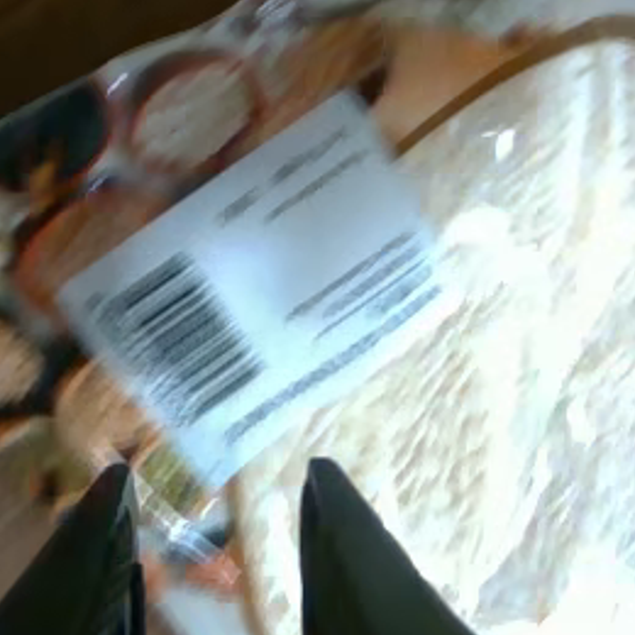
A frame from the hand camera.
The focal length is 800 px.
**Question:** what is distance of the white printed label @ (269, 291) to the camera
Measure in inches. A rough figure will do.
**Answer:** 5

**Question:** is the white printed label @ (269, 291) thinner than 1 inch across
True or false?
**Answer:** false

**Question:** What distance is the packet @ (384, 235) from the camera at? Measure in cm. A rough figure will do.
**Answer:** 12

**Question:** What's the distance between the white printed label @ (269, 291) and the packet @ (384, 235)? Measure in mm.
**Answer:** 19

